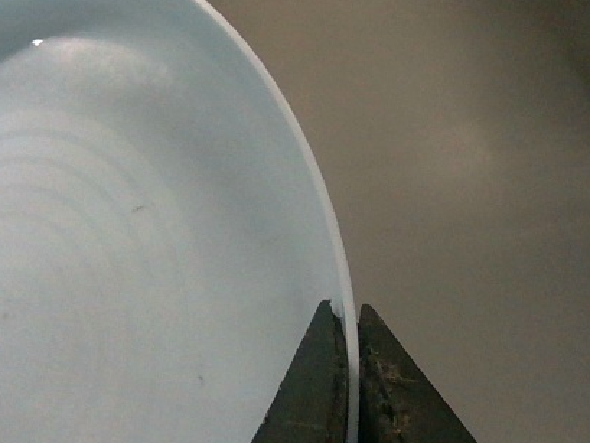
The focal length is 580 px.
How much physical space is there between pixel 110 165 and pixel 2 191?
32mm

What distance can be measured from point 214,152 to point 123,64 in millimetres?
32

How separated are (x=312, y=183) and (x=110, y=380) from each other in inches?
2.61

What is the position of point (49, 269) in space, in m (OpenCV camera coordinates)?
(-0.056, 0.011, 0.132)

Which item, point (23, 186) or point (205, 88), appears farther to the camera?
point (23, 186)

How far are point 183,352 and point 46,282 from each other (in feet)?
0.128

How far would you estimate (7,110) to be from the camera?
14.2 centimetres

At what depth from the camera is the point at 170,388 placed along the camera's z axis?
118mm

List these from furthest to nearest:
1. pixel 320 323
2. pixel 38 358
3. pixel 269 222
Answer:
pixel 38 358 > pixel 269 222 > pixel 320 323

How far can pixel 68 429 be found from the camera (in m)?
0.125

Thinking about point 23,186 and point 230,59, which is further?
point 23,186

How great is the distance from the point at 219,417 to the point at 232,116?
0.058 m

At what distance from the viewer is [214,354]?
116 mm

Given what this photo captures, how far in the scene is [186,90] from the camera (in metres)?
0.119

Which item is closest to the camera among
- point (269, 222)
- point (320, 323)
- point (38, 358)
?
point (320, 323)

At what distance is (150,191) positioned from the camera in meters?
0.125

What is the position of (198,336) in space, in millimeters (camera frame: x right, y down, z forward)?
(-19, 23, 117)

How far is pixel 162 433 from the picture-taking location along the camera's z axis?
0.117m

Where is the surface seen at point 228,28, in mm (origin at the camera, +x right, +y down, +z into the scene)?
(-11, -33, 97)

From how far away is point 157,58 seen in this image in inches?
4.82

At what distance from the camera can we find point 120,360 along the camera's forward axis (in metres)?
0.123

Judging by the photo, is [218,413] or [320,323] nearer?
[320,323]

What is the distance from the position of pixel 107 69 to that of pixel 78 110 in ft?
0.041
